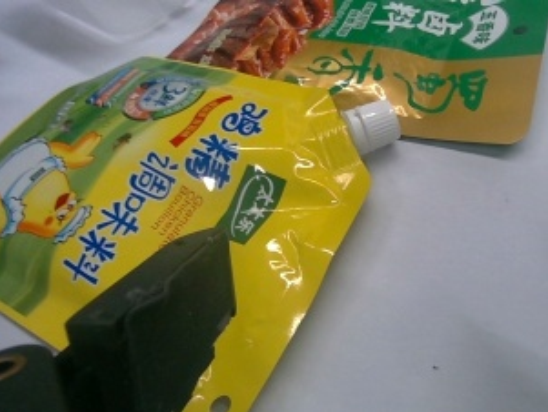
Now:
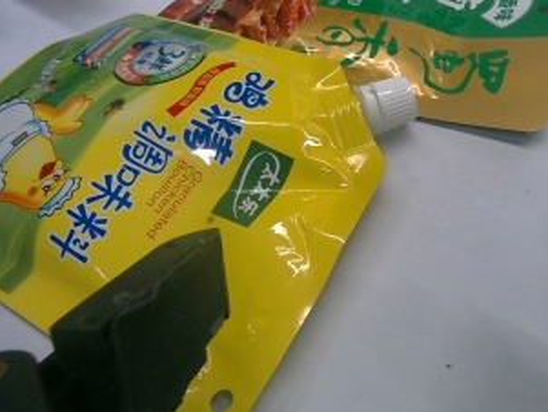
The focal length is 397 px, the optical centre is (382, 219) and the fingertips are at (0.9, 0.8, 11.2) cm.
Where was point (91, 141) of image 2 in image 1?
[102, 173]
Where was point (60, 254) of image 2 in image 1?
[73, 277]
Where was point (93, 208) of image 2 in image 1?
[103, 234]
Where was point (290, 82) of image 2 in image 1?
[282, 111]
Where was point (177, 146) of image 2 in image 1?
[179, 173]
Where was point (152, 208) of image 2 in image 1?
[156, 231]
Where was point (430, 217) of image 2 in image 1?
[415, 229]
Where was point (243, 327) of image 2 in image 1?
[240, 336]
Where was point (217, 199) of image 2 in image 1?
[216, 220]
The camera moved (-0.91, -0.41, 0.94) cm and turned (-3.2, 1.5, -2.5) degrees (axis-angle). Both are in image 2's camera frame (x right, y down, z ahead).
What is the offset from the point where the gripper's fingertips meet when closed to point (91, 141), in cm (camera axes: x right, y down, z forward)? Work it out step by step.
Match in image 1: (102, 173)
Lens distortion: small
With the camera's turn undone = (102, 173) rotated by (3.2, -1.5, 2.5) degrees = (86, 136)
Parallax in x = 86 - 91 = -5 px, too small to triangulate
Estimated depth ≈ 15.8 cm
Right of the camera ≈ -11.7 cm
Down from the camera ≈ -3.2 cm
From the fingertips = (right, down, depth) - fingertips = (-11.7, -3.2, 15.8) - (0.9, 0.8, 11.2) = (-12.6, -4.0, 4.6) cm
Is that point where the fingertips would close? no
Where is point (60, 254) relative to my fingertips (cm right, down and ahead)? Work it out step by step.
Match in image 1: (73, 277)
Lens distortion: small, but the parallax is too slight for a reliable depth
Estimated depth ≈ 14.1 cm
Right of the camera ≈ -11.6 cm
Down from the camera ≈ 1.2 cm
From the fingertips = (right, down, depth) - fingertips = (-11.6, 1.2, 14.1) - (0.9, 0.8, 11.2) = (-12.5, 0.4, 2.9) cm
Is that point where the fingertips would close? no
